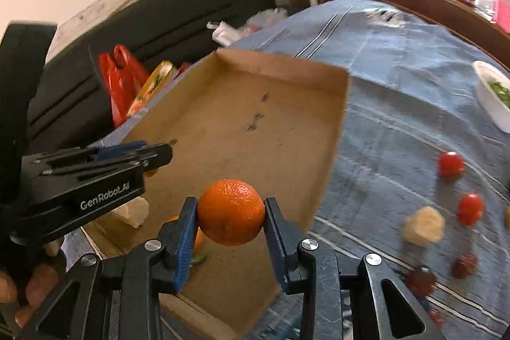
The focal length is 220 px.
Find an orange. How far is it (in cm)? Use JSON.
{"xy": [230, 206], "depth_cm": 10.1}
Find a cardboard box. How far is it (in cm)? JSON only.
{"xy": [260, 119], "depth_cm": 25.5}
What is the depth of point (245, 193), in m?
0.105
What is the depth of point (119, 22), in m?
0.871
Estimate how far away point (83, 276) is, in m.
0.054
